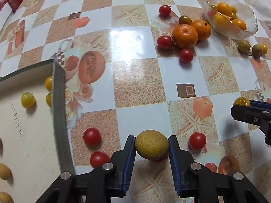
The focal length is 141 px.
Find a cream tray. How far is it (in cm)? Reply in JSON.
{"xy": [36, 153], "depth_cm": 13.2}
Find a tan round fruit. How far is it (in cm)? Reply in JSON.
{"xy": [151, 147], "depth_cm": 10.3}
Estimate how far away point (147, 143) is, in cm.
10.4
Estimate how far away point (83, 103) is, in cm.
16.4
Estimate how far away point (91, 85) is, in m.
0.171
